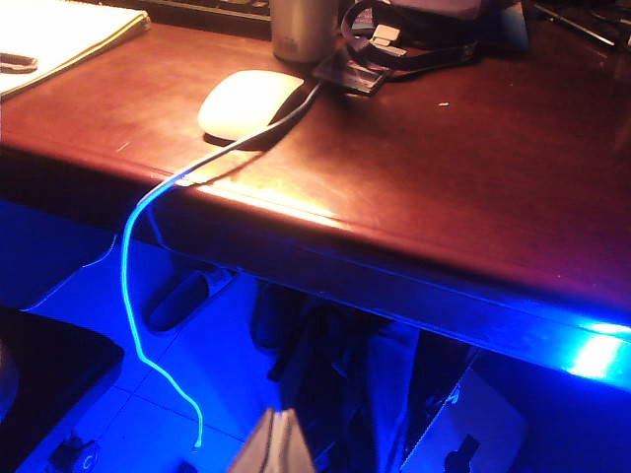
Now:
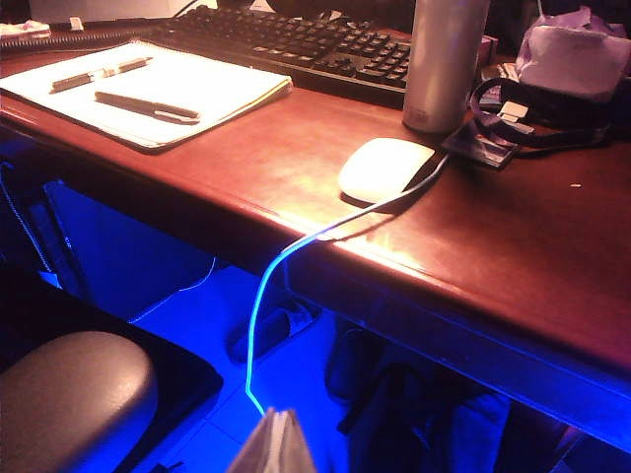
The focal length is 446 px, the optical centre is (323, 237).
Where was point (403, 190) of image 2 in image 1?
[269, 124]
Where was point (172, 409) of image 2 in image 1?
[64, 390]
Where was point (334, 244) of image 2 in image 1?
[196, 189]
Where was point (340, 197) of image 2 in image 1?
[203, 138]
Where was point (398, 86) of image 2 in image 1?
[266, 14]
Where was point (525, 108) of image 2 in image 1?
[397, 31]
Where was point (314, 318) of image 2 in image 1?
[232, 276]
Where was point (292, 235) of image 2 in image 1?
[147, 183]
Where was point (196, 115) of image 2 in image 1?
[31, 62]
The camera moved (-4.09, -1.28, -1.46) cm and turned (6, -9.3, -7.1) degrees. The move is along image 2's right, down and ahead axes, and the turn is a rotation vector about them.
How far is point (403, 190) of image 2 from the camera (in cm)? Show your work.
Match in image 1: (269, 124)
Lens distortion: small
Corrected for the turn = (269, 124) rotated by (-6, 9.3, 7.1) degrees = (353, 172)
Disparity in x = 353 - 403 = -50 px
Pixels from centre = 353 - 323 = 30 px
Depth = (focal length × move right - pixels from centre × move ahead) / disparity = (446 × (-4.09) - 30 × (-1.46)) / (-50) = (-1824.14 - (-43.8)) / (-50) = -1780.34 / (-50) = 35.6 cm
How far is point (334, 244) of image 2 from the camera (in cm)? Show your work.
Match in image 1: (196, 189)
Lens distortion: small
Corrected for the turn = (196, 189) rotated by (-6, 9.3, 7.1) degrees = (276, 226)
Disparity in x = 276 - 334 = -58 px
Pixels from centre = 276 - 323 = -47 px
Depth = (focal length × move right - pixels from centre × move ahead) / disparity = (446 × (-4.09) - (-47) × (-1.46)) / (-58) = (-1824.14 - 68.62) / (-58) = -1892.76 / (-58) = 32.6 cm
